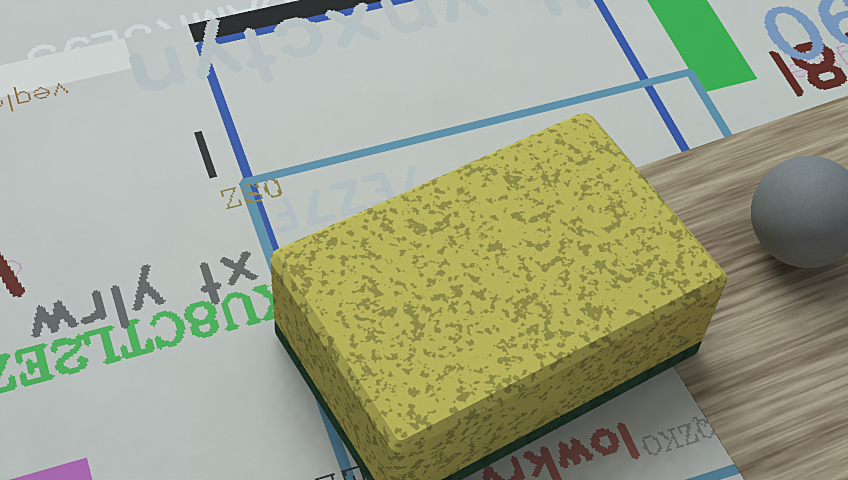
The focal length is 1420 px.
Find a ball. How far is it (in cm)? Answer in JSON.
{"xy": [803, 211], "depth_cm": 38.1}
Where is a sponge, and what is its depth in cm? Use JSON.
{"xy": [492, 304], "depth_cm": 34.7}
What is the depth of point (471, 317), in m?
0.344
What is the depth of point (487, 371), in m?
0.336
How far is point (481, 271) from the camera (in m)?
0.352
